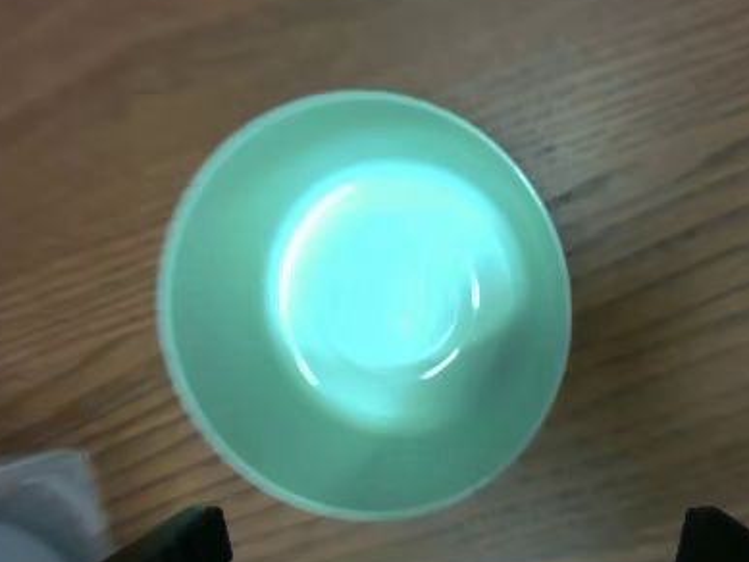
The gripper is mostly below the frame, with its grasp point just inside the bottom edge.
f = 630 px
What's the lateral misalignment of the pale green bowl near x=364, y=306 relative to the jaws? left 2.8 cm
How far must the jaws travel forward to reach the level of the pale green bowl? 13.1 cm
